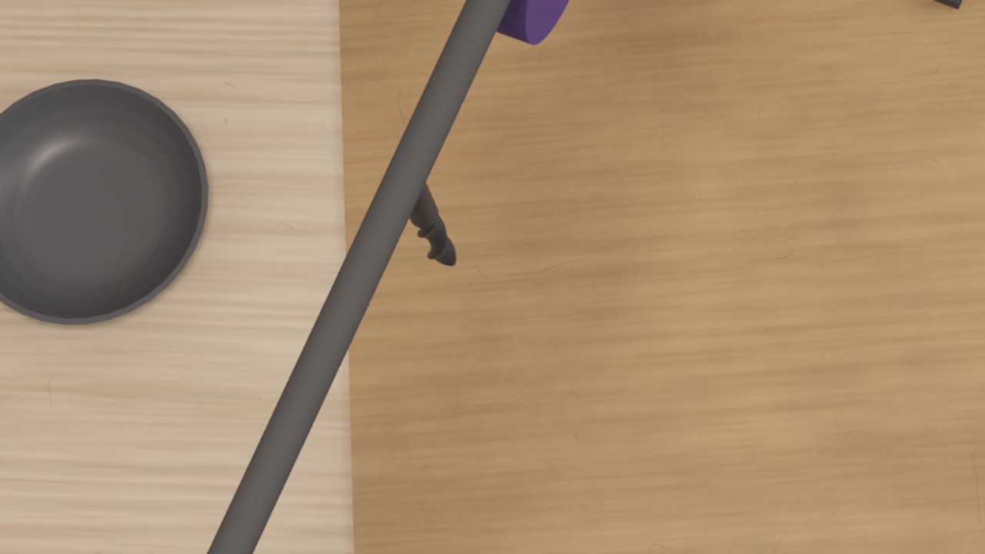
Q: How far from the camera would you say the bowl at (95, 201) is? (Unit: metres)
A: approximately 1.79 m
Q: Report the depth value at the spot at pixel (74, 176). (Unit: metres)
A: approximately 1.80 m
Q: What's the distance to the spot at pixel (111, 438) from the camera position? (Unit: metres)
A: approximately 1.76 m
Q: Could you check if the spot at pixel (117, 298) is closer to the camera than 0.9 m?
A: no
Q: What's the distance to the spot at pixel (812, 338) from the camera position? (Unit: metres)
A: approximately 1.74 m
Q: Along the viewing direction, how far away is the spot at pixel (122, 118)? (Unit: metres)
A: approximately 1.80 m
